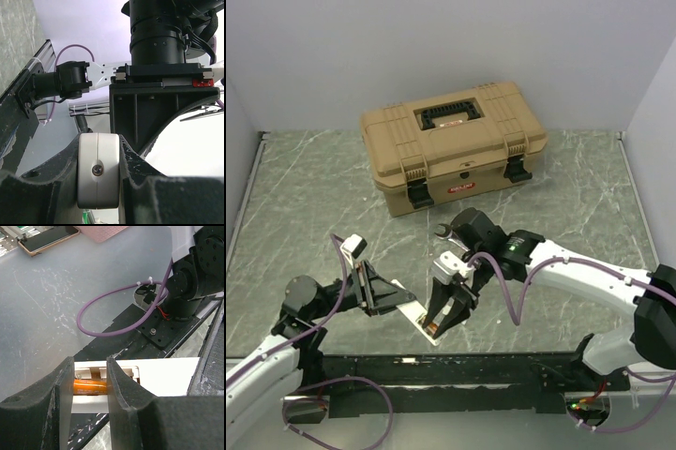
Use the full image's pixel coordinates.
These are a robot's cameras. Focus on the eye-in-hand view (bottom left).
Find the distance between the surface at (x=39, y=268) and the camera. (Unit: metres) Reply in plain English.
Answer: The surface at (x=39, y=268) sits about 0.509 m away.
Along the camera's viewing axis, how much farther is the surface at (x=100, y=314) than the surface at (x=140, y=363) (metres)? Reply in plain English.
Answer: Around 0.276 m, I think.
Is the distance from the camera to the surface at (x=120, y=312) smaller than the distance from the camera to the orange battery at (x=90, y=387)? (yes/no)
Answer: No.
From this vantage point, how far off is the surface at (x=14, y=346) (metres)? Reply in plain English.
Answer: 0.383 m from the camera.
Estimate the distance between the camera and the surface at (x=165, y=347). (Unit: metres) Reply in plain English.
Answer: About 0.389 m from the camera.
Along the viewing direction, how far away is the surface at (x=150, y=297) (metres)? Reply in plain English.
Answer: Around 0.449 m.
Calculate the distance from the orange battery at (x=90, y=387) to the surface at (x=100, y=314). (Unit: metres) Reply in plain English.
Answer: I get 0.303 m.
